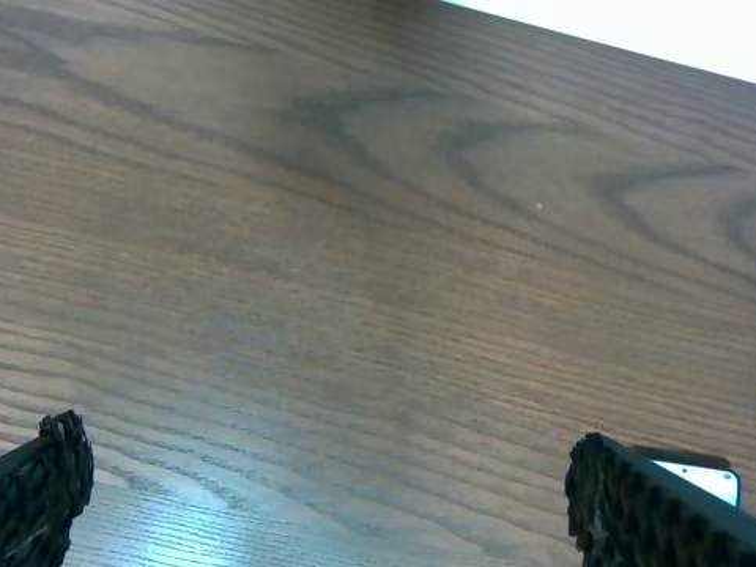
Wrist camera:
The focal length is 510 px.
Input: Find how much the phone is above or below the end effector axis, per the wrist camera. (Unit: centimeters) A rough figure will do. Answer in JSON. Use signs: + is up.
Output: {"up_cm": -18}
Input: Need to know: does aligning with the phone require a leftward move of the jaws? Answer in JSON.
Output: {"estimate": false}
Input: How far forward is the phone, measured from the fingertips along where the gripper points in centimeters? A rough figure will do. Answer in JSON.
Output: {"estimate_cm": 17}
